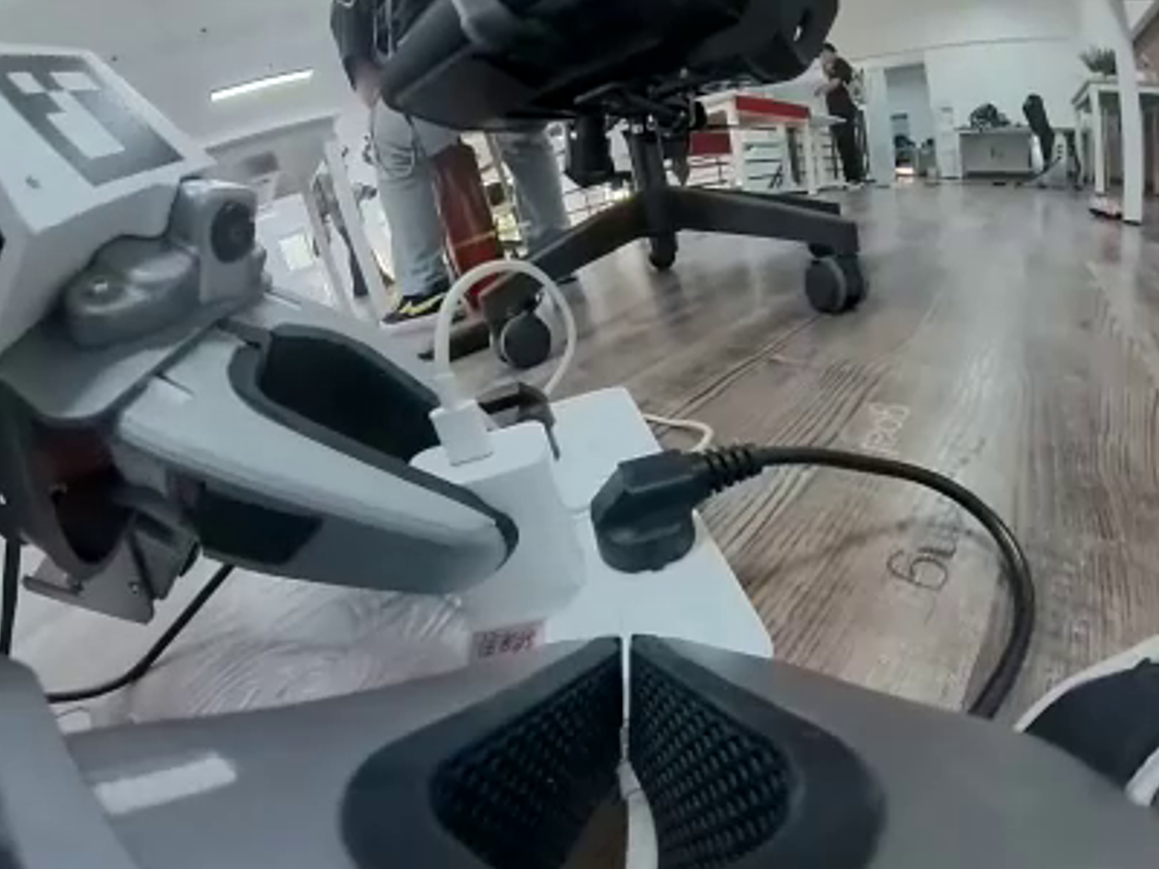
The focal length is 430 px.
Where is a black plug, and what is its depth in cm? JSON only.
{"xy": [644, 508], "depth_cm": 14.0}
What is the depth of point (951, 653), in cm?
11.4
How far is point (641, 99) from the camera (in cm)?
44.8
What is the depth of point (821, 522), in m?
0.182
